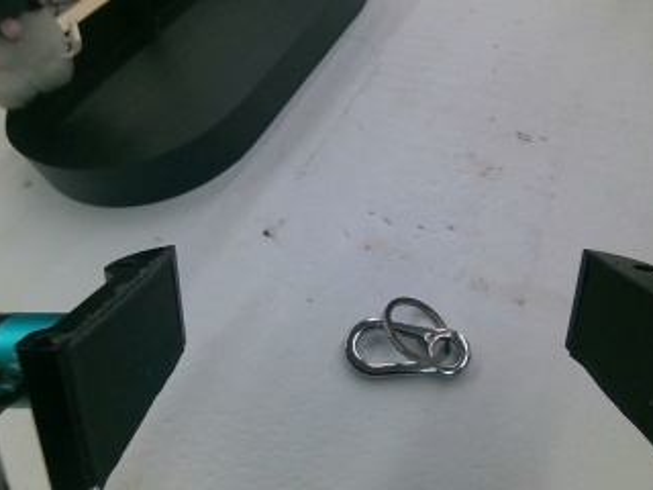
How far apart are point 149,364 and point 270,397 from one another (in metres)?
0.100

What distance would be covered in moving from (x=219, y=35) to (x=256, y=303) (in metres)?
0.224

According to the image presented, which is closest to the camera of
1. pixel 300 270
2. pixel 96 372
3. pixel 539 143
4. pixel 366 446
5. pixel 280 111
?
pixel 96 372

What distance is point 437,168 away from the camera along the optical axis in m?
0.231

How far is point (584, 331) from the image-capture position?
0.314 feet

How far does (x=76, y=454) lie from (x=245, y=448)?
113 millimetres

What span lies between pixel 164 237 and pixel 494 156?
176 millimetres

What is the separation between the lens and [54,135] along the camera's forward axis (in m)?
0.277

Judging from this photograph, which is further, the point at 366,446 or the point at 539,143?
the point at 539,143

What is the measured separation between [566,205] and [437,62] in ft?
0.418

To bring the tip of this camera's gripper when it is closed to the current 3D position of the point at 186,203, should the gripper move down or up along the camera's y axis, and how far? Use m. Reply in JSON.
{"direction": "up", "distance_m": 0.030}

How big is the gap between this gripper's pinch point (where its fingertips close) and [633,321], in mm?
57

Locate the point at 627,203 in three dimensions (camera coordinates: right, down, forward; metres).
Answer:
(0.142, -0.020, 0.206)

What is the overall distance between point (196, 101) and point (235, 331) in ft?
0.540

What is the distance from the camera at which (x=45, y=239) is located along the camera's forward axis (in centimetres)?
23.5

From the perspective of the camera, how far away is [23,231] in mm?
240

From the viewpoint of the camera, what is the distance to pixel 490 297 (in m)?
0.188

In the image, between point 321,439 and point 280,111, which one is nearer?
point 321,439

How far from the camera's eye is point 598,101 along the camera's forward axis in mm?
245

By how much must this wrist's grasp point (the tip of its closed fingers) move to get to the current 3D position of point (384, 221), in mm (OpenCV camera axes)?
(18, -19, 102)

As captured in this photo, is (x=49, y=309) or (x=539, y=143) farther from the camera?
(x=539, y=143)

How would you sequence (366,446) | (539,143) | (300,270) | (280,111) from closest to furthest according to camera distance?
(366,446) < (300,270) < (539,143) < (280,111)

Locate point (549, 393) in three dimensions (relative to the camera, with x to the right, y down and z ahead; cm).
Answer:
(8.4, 5.5, 16.4)

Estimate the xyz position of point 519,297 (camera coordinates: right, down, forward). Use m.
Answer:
(0.082, 0.022, 0.186)

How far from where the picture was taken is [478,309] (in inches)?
7.30

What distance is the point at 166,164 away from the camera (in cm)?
22.2

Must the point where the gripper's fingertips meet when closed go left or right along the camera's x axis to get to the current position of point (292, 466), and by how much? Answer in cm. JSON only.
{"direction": "left", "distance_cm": 2.3}
